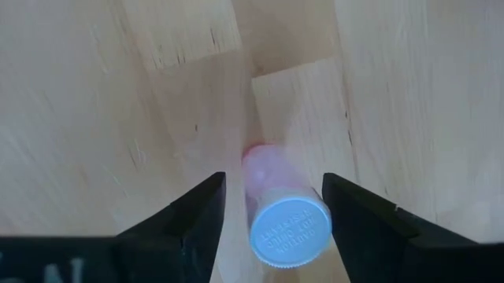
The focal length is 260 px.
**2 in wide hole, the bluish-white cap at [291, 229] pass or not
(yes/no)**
yes

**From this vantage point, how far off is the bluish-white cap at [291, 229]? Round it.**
Depth: 0.08 m.

